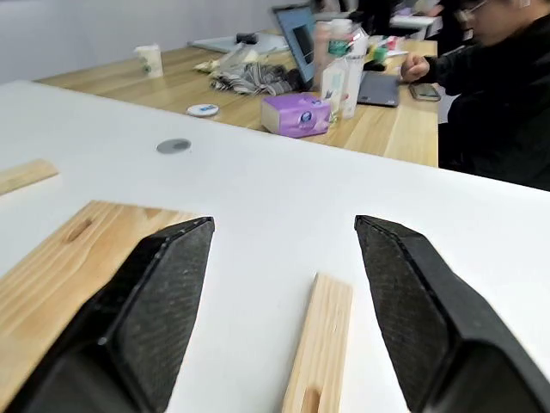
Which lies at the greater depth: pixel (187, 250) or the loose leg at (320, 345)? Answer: the loose leg at (320, 345)
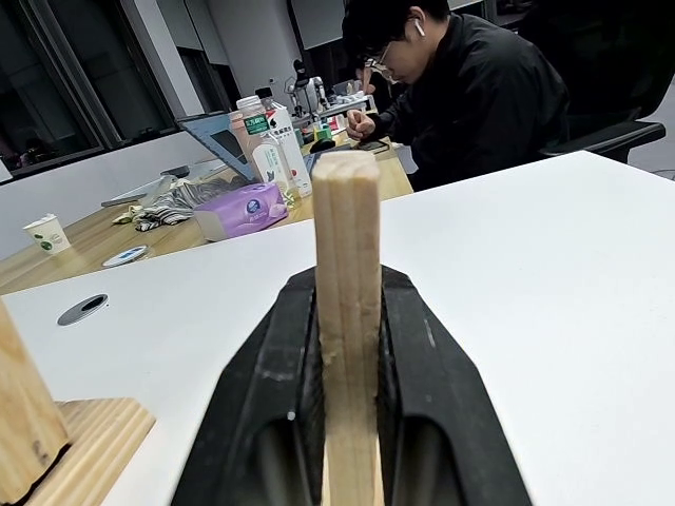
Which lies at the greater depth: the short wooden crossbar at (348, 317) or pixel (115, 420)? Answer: pixel (115, 420)
